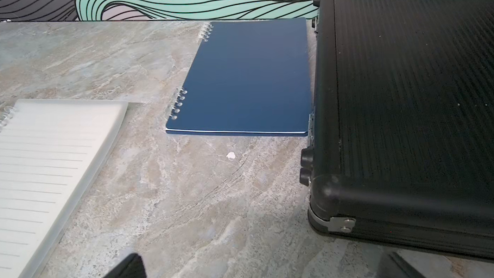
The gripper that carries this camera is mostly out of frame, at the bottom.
Measured from the fingertips, the black hard case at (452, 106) is 16.6 cm away.
In the wrist view, the vertical jog that puts the tool tip in line with the blue notebook at (248, 80) is 1.0 cm up.
The remaining forward travel before the fingers are even with the lined notebook at (4, 196) is 10.2 cm.
In the photo, the lined notebook at (4, 196) is found to the left of the gripper.
